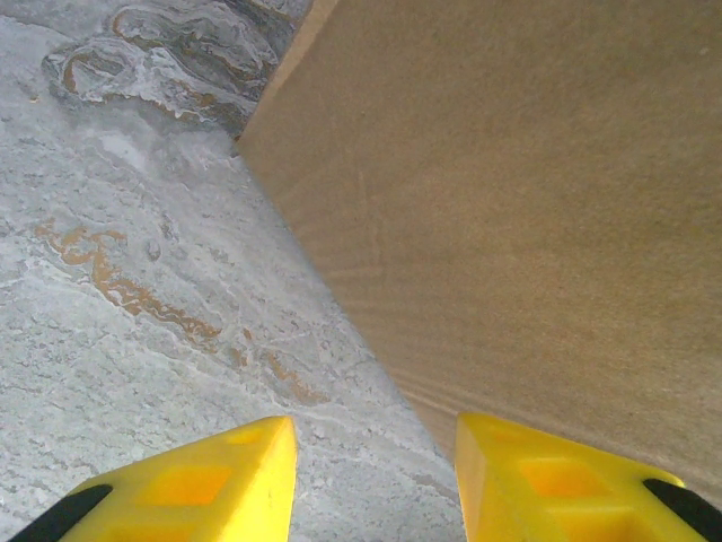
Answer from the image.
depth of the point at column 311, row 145 13 centimeters.
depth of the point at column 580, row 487 7 centimeters.
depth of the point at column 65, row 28 15 centimeters.
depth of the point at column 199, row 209 17 centimeters.
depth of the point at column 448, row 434 19 centimeters.
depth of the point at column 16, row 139 15 centimeters.
